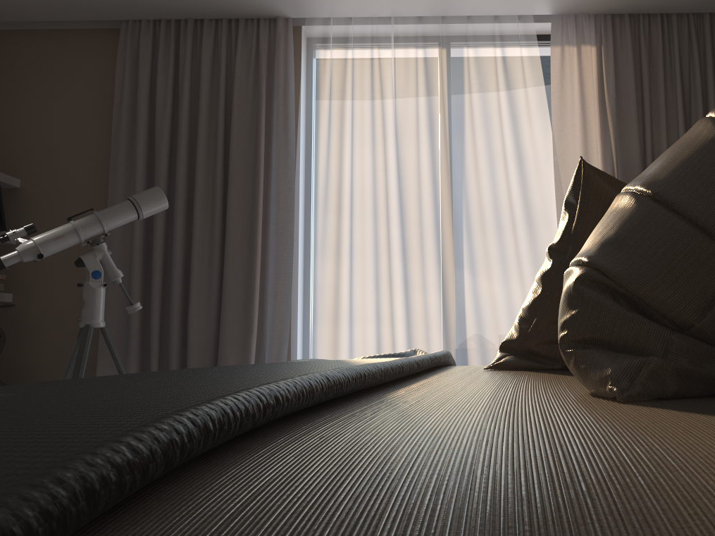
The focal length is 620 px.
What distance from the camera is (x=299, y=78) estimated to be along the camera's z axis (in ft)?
12.0

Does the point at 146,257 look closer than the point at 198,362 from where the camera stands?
No

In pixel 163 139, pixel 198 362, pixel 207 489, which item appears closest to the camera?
pixel 207 489

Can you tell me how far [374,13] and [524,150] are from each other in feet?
3.78

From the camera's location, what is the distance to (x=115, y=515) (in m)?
0.31

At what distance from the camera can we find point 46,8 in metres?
3.63

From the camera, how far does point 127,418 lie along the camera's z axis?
435 mm

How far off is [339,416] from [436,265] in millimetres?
2927

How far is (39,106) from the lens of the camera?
12.5 feet

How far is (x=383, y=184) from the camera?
3.43 meters

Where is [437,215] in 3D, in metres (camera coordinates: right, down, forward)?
(0.45, -0.29, 3.41)

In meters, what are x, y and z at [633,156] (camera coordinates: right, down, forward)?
(1.51, -0.61, 3.25)

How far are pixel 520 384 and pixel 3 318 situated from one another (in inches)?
142

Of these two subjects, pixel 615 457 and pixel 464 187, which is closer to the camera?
pixel 615 457

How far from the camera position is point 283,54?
3.58 meters

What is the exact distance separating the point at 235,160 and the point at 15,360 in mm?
1655

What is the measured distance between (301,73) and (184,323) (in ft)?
5.05

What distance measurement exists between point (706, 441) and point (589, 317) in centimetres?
32

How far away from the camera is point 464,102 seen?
135 inches

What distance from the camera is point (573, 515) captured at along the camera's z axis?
27 centimetres

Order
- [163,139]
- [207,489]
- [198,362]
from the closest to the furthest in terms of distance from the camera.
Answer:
[207,489]
[198,362]
[163,139]

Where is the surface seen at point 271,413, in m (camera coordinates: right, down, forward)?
(-0.06, 0.11, 0.47)

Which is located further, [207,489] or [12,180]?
[12,180]
